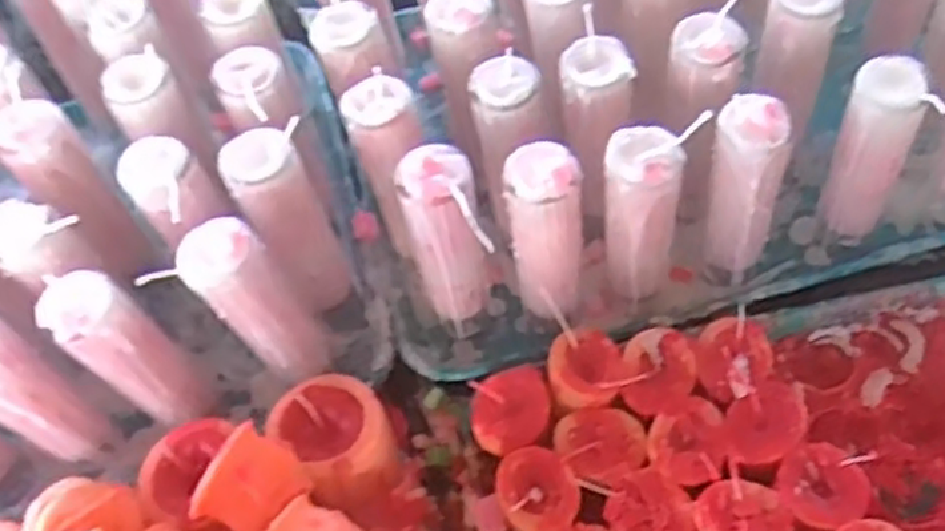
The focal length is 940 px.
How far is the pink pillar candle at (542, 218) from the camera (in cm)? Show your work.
Edge pixels: (542, 141), (542, 317)
Physical size: about 10.5 cm
Size in pixels = 317 - 141 = 176 px
Depth = focal length * physical size / size in pixels = 940 * 10.5 / 176 = 56.1 cm
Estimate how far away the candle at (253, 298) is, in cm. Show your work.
Edge pixels: (190, 230), (329, 369)
Physical size: about 11.4 cm
Size in pixels = sqrt((329 - 190)^2 + (369 - 230)^2) = 197 px
Depth = focal length * physical size / size in pixels = 940 * 11.4 / 197 = 54.4 cm
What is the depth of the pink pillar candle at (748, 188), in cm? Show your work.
Edge pixels: (757, 93), (735, 283)
Physical size: about 11.6 cm
Size in pixels = sqrt((757 - 735)^2 + (283 - 93)^2) = 191 px
Depth = focal length * physical size / size in pixels = 940 * 11.6 / 191 = 57.1 cm
